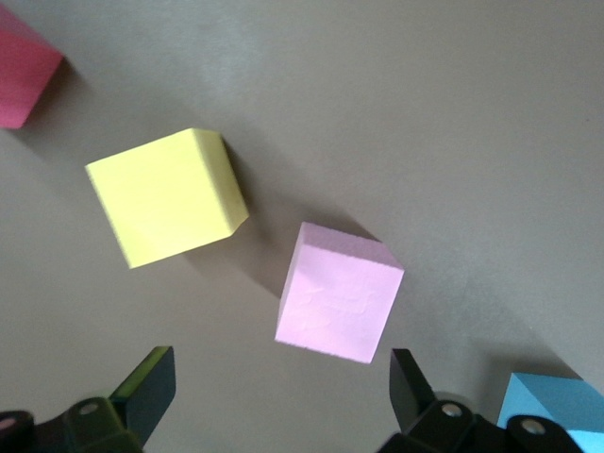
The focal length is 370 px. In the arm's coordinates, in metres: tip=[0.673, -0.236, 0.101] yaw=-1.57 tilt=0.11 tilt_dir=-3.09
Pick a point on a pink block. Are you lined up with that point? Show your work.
Pink block: at (344, 277)
Where the gripper would land: (286, 320)
Offset right in the image ≈ 0.034 m
Offset up in the image ≈ 0.026 m
Image right, in the arm's axes = (cos(yaw), sin(yaw)) = (cos(-1.57), sin(-1.57)) = (0.001, -1.000)
Image up, in the arm's axes = (-sin(yaw), cos(yaw)) = (1.000, 0.001)
Move = offset right × image right + offset up × image up = 0.034 × (0.001, -1.000) + 0.026 × (1.000, 0.001) = (0.026, -0.034) m
Target = tip + move = (0.673, -0.236) + (0.026, -0.034) = (0.699, -0.270) m
Distance to move = √(0.026² + (-0.034)²) = 0.043 m
Lined up (within 0.02 m)? 0.043 ≥ 0.02, so no
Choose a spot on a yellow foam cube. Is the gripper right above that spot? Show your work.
Yellow foam cube: at (168, 192)
Where the gripper would land: (286, 320)
Offset right in the image ≈ -0.060 m
Offset up in the image ≈ 0.077 m
Image right, in the arm's axes = (cos(yaw), sin(yaw)) = (cos(-1.57), sin(-1.57)) = (0.001, -1.000)
Image up, in the arm's axes = (-sin(yaw), cos(yaw)) = (1.000, 0.001)
Move = offset right × image right + offset up × image up = -0.060 × (0.001, -1.000) + 0.077 × (1.000, 0.001) = (0.077, 0.060) m
Target = tip + move = (0.673, -0.236) + (0.077, 0.060) = (0.750, -0.176) m
Distance to move = √(0.077² + 0.060²) = 0.098 m
Lined up (within 0.02 m)? 0.098 ≥ 0.02, so no
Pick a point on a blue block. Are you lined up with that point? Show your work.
Blue block: at (569, 401)
Where the gripper would land: (286, 320)
Offset right in the image ≈ 0.196 m
Offset up in the image ≈ -0.080 m
Image right, in the arm's axes = (cos(yaw), sin(yaw)) = (cos(-1.57), sin(-1.57)) = (0.001, -1.000)
Image up, in the arm's axes = (-sin(yaw), cos(yaw)) = (1.000, 0.001)
Move = offset right × image right + offset up × image up = 0.196 × (0.001, -1.000) + (-0.080) × (1.000, 0.001) = (-0.080, -0.196) m
Target = tip + move = (0.673, -0.236) + (-0.080, -0.196) = (0.593, -0.432) m
Distance to move = √((-0.080)² + (-0.196)²) = 0.212 m
Lined up (within 0.02 m)? 0.212 ≥ 0.02, so no
